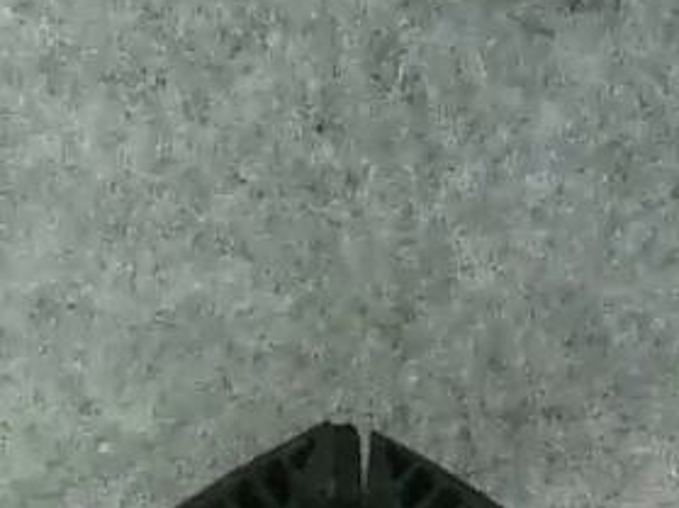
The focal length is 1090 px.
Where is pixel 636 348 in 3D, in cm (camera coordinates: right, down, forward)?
(6.5, 2.1, 23.4)

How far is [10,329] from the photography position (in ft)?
0.792

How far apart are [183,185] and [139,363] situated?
4.1cm

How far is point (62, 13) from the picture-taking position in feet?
0.725

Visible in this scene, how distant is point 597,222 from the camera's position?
22.7cm

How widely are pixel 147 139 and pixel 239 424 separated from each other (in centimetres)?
6.6

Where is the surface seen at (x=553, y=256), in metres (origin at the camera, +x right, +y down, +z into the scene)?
(0.045, 0.000, 0.229)

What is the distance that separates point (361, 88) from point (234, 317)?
0.185 feet

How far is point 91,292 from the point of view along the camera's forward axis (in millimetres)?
238

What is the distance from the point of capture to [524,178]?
0.225 meters

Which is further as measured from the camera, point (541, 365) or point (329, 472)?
point (541, 365)

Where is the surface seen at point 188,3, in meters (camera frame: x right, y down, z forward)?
(-0.029, -0.049, 0.219)

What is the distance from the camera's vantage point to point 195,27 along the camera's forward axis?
0.220 metres

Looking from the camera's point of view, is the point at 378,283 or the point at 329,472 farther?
the point at 378,283

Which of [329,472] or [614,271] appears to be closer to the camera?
[329,472]

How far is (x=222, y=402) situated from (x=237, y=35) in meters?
0.080

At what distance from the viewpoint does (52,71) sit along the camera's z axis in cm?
22.5

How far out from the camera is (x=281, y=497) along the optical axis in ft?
0.415

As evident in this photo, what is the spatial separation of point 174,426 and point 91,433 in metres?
0.018

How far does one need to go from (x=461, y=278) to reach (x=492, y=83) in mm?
42

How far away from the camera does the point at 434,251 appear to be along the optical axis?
231 mm
